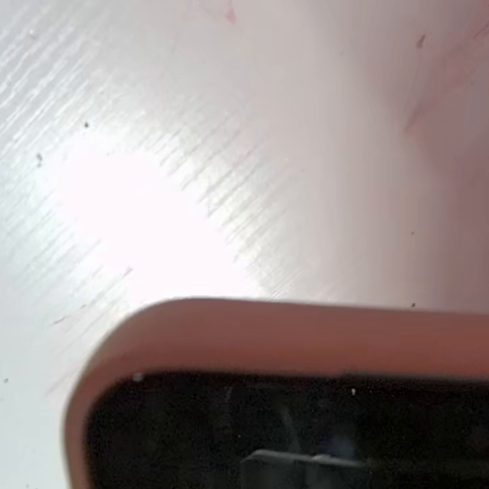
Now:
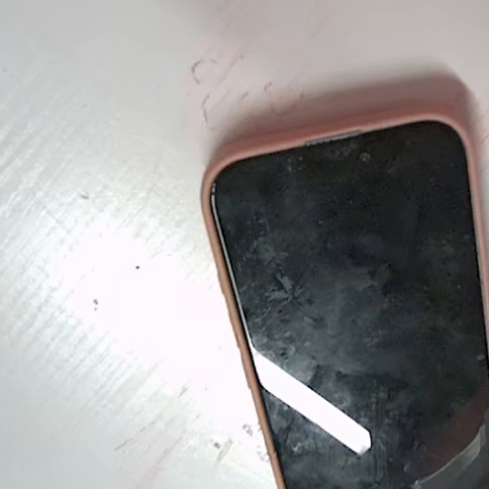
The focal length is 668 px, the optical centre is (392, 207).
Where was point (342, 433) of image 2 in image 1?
hidden
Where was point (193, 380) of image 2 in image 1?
[139, 260]
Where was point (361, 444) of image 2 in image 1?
hidden
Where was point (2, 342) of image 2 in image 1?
out of view
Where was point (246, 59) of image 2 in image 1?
out of view
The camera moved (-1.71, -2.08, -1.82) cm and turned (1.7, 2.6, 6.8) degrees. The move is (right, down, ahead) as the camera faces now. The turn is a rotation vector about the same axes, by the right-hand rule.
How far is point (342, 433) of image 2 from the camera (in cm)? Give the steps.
Match in image 1: hidden, so can't triangulate
Depth ~ 20.7 cm
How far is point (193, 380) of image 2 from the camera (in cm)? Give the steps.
Match in image 1: (139, 260)
Lens distortion: small, but non-square pixels can throw off triangulation
Depth ~ 20.3 cm
